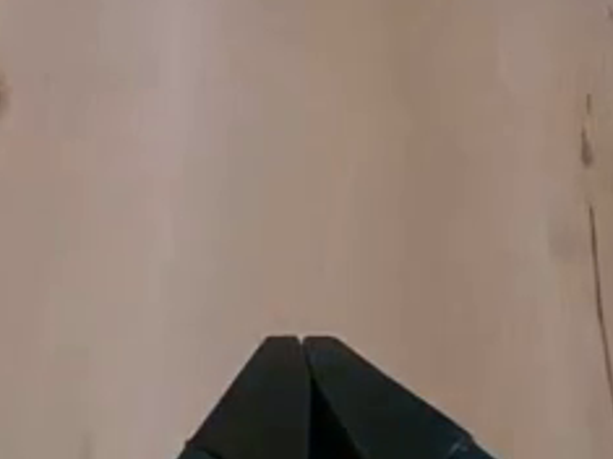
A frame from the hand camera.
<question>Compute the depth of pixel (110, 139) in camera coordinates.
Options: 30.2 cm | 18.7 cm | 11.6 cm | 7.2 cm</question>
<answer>18.7 cm</answer>
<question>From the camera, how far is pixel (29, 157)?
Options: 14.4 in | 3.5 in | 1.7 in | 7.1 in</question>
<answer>7.1 in</answer>
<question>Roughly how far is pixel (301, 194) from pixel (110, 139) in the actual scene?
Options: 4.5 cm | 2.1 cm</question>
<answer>4.5 cm</answer>
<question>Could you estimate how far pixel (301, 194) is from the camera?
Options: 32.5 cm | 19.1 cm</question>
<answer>19.1 cm</answer>
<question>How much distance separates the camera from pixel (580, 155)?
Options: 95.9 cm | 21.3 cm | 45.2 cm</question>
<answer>21.3 cm</answer>
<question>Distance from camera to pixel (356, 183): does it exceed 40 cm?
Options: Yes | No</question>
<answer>No</answer>
